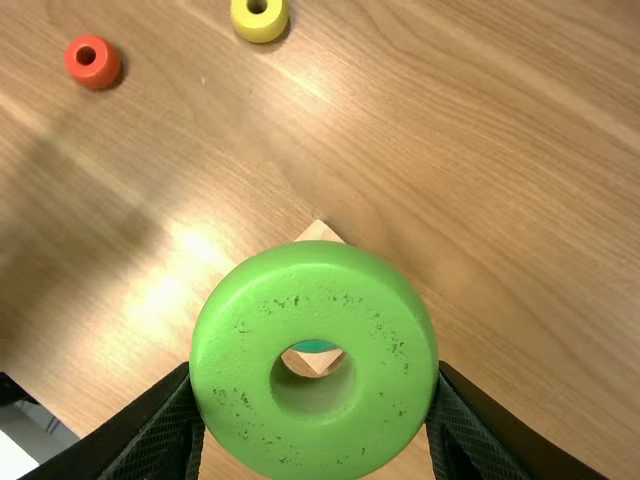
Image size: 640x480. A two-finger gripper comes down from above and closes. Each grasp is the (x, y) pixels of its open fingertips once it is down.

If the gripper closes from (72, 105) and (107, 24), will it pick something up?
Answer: Yes

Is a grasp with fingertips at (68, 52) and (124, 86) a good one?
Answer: Yes

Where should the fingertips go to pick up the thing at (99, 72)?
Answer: [[73, 94], [123, 40]]

